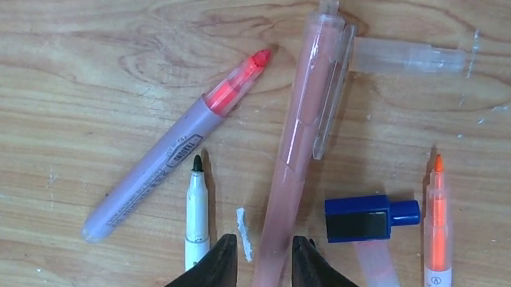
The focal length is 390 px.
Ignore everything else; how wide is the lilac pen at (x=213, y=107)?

1.0 centimetres

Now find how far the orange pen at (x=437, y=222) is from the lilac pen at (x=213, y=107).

8.7 centimetres

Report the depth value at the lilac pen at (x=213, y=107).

12.6 centimetres

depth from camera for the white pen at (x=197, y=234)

15.3 centimetres

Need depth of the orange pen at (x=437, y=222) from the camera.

13.7 centimetres

